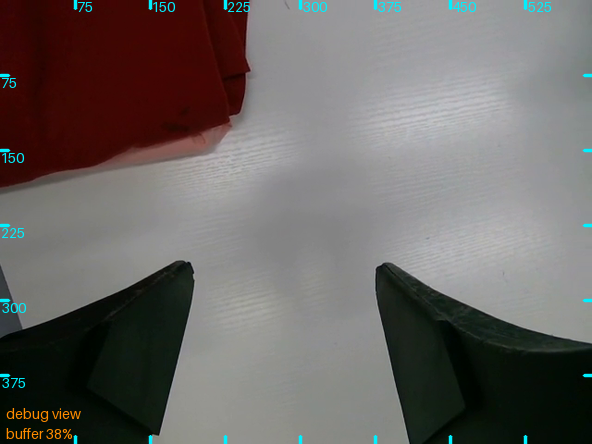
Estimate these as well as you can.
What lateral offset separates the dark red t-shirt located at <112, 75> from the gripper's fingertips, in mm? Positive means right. -114
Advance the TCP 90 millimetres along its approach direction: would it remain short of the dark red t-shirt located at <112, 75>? Yes
